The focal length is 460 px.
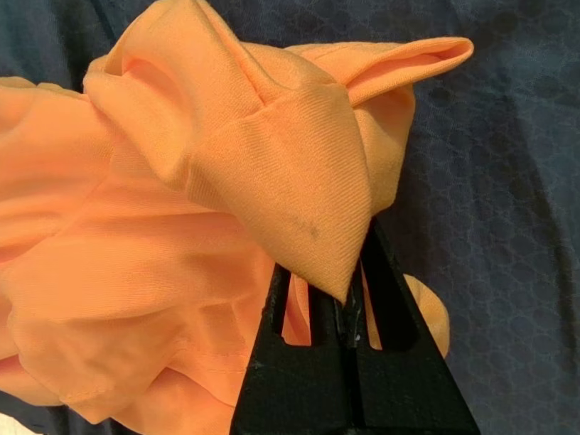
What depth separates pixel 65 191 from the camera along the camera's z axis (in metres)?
0.187

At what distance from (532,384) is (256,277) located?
12.8 centimetres

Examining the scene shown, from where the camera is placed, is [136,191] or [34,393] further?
[34,393]

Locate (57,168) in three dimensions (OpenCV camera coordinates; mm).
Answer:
(-93, -20, 183)

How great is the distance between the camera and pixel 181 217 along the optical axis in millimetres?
163

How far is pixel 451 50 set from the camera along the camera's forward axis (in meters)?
0.130

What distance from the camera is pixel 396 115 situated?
13.6 centimetres

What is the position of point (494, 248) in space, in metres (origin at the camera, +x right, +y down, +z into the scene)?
(0.084, 0.013, 0.188)

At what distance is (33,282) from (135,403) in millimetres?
71

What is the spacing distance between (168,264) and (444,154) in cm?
11.7

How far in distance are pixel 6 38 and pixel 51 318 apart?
0.582ft

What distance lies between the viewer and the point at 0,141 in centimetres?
18.7

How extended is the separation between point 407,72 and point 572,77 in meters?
0.079

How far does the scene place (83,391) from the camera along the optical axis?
0.180 metres

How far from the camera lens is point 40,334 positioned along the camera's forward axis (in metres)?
0.169

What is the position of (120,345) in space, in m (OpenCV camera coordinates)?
(-0.066, 0.049, 0.176)

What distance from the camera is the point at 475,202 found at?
0.187 metres

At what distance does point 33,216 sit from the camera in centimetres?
19.5

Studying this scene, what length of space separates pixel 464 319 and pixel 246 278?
101 mm
